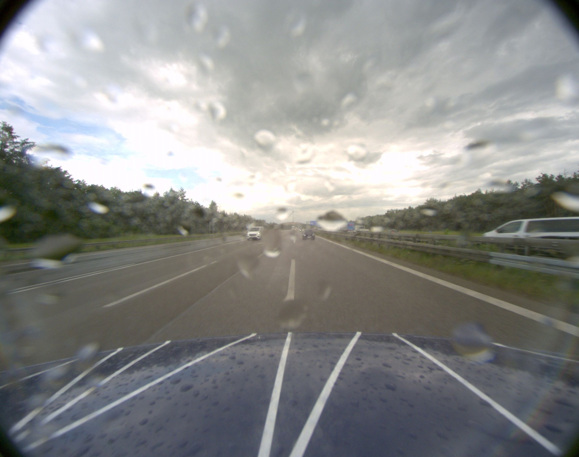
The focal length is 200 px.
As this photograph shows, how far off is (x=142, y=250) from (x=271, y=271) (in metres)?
17.1

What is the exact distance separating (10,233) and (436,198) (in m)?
104

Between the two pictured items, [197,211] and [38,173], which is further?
[197,211]

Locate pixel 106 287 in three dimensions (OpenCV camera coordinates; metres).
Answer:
(-5.77, 1.78, 6.37)

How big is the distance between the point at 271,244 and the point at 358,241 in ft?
27.9

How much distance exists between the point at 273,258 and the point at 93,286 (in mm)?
7342

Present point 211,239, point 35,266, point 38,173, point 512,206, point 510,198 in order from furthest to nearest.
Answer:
point 510,198
point 512,206
point 211,239
point 38,173
point 35,266

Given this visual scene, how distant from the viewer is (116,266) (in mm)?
10201

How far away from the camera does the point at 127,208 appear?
52.1m

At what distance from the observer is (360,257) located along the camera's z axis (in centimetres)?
1081

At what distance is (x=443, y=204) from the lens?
7337 centimetres

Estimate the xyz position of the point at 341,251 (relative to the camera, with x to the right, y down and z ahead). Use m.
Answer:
(3.52, 1.41, 13.95)

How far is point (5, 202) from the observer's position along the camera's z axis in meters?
20.4

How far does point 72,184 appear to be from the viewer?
38312 mm

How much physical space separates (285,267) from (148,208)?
175 feet

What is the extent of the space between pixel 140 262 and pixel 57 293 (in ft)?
18.5

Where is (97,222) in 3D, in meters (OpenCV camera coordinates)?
(-28.75, -1.25, 30.26)

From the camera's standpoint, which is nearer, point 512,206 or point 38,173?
point 38,173

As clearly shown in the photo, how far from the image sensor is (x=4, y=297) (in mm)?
5671

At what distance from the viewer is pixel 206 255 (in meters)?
13.7

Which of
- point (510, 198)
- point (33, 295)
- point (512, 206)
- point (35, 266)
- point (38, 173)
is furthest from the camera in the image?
point (510, 198)

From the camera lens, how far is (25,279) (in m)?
7.70
